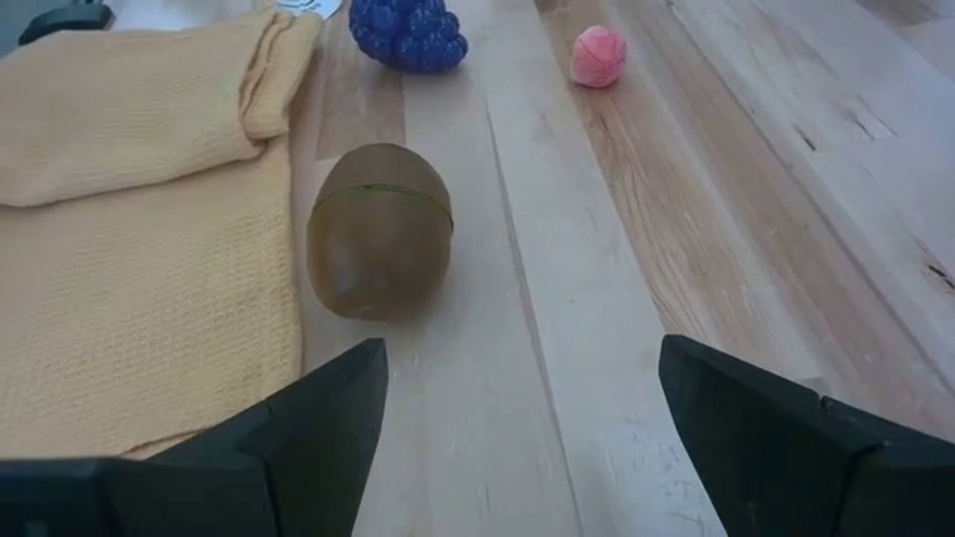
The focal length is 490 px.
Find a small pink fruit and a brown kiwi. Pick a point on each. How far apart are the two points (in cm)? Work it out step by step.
Small pink fruit: at (599, 55), depth ≈ 23.7 cm
Brown kiwi: at (378, 225), depth ≈ 15.5 cm
Difference across the image ≈ 12.8 cm
Depth difference = 23.7 - 15.5 = 8.2 cm
Distance = sqrt(difference across the image^2 + depth difference^2) = sqrt(12.8^2 + 8.2^2) = 15.2 cm
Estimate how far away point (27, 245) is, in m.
0.215
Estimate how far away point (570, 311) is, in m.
0.178
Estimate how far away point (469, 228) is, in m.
0.205
